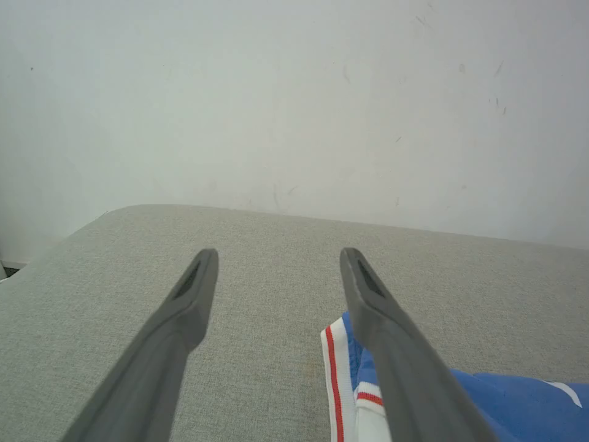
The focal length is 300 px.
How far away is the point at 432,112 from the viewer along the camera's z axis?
552 mm

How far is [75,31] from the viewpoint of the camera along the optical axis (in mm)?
522

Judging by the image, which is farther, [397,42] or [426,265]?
[397,42]

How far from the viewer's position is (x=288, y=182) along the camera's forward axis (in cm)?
64.5

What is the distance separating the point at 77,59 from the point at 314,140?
0.479 m

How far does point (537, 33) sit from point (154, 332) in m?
0.680

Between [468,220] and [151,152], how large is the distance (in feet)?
2.279

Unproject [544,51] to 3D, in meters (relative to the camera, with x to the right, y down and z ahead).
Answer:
(0.419, -0.285, 0.488)

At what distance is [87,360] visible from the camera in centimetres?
24.7

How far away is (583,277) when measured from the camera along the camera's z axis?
38.2 cm

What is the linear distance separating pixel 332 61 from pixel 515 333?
47.4 centimetres

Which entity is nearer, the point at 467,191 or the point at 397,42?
the point at 397,42

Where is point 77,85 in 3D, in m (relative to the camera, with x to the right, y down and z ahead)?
(-0.430, -0.269, 0.572)

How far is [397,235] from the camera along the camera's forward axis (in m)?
0.459

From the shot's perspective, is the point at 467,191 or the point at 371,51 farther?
the point at 467,191

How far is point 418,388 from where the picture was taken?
0.059m

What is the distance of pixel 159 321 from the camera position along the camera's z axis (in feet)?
0.237

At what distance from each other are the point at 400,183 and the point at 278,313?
438mm

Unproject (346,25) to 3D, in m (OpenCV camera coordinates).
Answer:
(0.086, -0.327, 0.493)

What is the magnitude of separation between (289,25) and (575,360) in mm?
573

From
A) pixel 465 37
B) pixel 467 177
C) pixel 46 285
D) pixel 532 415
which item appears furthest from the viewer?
pixel 467 177

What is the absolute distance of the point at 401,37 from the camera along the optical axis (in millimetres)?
496

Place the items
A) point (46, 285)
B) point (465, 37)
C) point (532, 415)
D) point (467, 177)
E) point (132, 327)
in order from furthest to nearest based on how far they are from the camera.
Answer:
point (467, 177)
point (465, 37)
point (46, 285)
point (132, 327)
point (532, 415)
